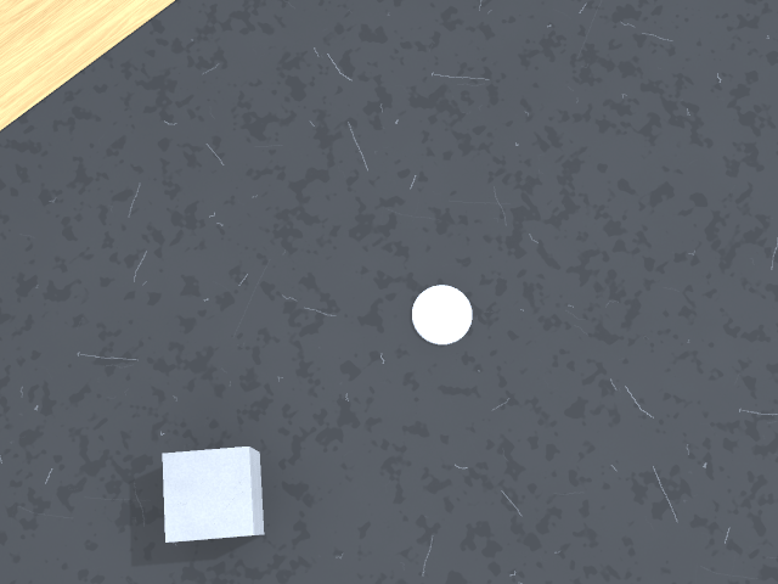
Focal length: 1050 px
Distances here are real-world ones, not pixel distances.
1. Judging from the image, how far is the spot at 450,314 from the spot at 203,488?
12.1 cm
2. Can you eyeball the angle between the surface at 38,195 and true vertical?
90°
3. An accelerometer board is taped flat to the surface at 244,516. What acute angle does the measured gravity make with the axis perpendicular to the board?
0°
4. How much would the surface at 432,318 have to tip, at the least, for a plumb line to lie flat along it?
90°
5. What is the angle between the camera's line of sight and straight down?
13°
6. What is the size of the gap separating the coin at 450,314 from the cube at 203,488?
8.0 cm
